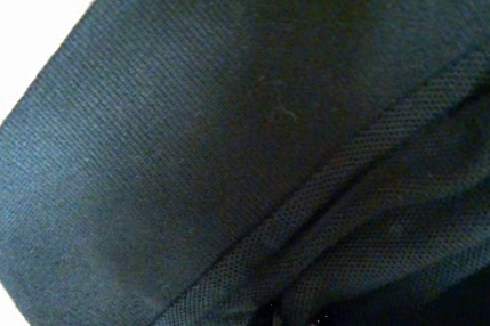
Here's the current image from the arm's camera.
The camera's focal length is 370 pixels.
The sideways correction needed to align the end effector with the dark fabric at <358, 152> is 1.4 centimetres right.
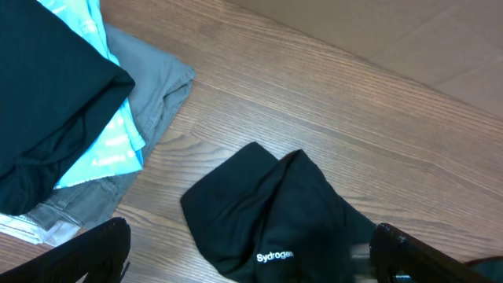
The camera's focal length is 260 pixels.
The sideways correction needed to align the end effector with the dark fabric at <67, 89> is 18.3 centimetres left.
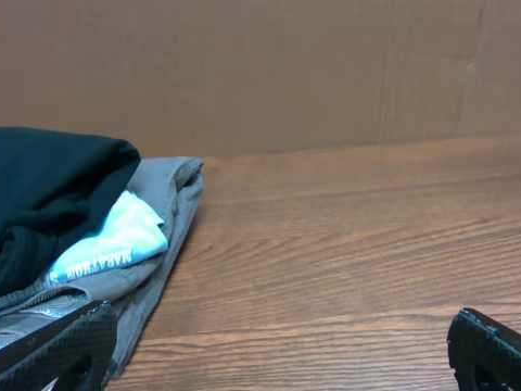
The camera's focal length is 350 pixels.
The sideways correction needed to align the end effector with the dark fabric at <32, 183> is 20.6 centimetres left.
